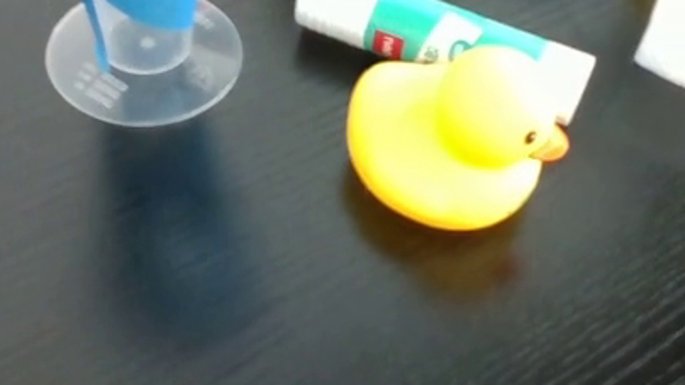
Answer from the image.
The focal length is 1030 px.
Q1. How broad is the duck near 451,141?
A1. Something like 5.3 centimetres.

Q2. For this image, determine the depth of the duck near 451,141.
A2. It's 24.8 centimetres away.

